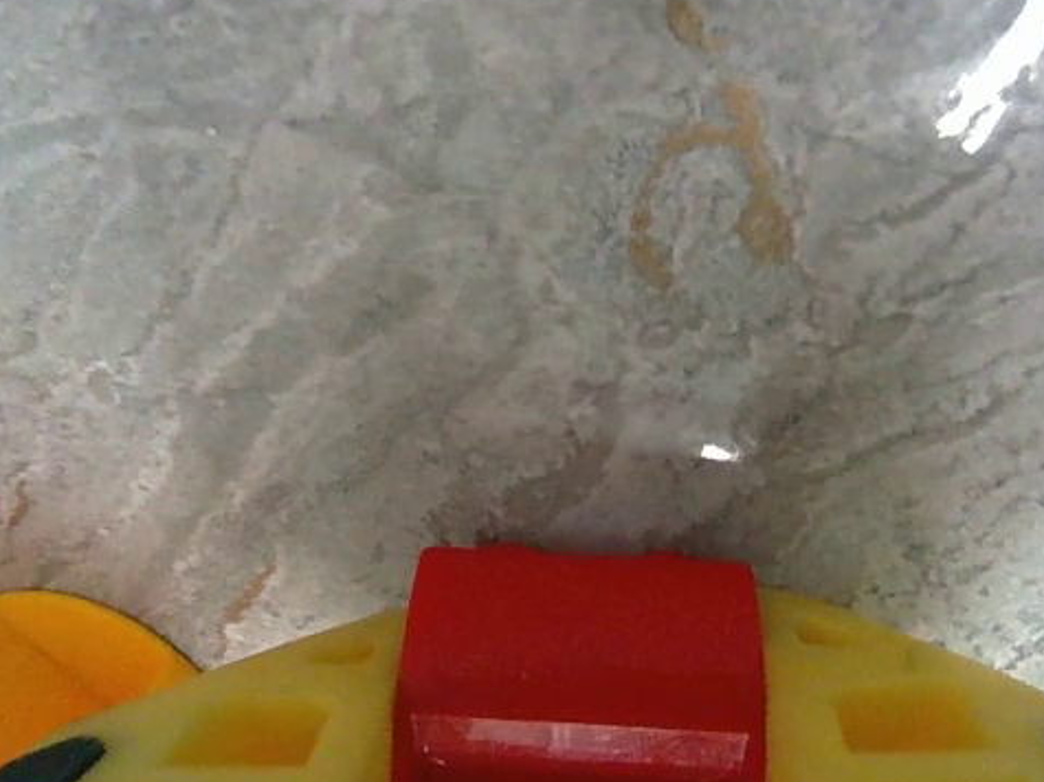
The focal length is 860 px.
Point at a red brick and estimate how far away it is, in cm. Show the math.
Position in the image: (579, 684)
Edges: (396, 695), (765, 695)
Apparent size = 765 - 396 = 369 px
True size ≈ 3.1 cm
Depth = focal length · true size / apparent size = 860 · 3.1 / 369 = 7.2 cm
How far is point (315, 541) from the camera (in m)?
0.094
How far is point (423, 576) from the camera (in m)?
0.080
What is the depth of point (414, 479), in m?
0.088
